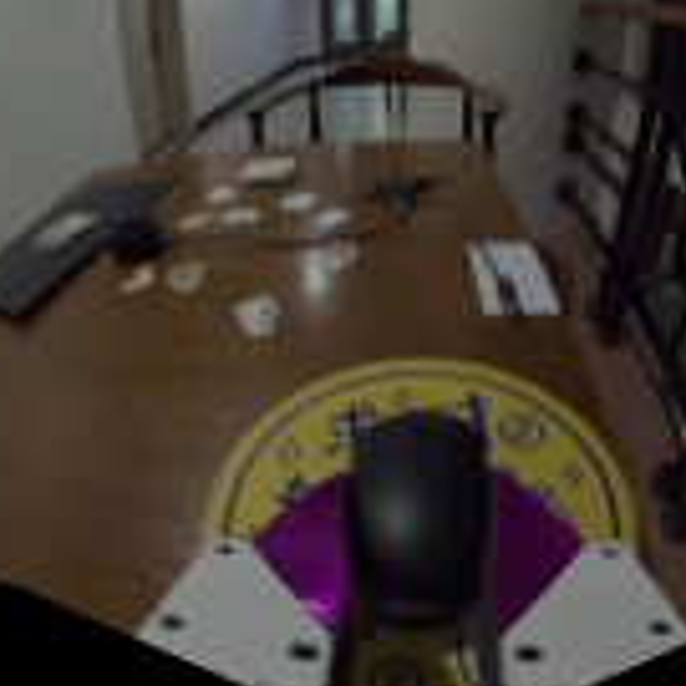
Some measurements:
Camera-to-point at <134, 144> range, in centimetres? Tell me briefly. It's 268.4 cm away.
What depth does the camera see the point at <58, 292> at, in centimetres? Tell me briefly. 40.3 cm from the camera.
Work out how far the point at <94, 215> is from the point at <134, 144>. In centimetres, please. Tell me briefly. approx 275.3 cm
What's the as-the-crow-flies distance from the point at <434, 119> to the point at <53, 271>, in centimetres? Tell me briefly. It comes to 158.2 cm.
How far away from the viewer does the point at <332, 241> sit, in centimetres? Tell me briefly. Maybe 41.1 cm.
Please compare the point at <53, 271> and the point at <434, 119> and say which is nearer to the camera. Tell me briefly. The point at <53, 271> sits closer.
